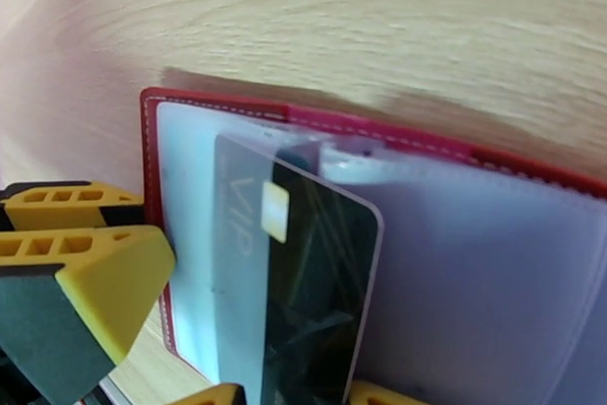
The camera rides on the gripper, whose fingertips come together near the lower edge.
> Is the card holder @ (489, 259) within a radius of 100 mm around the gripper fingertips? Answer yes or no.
Yes
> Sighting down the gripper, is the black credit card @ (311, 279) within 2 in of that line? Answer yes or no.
Yes
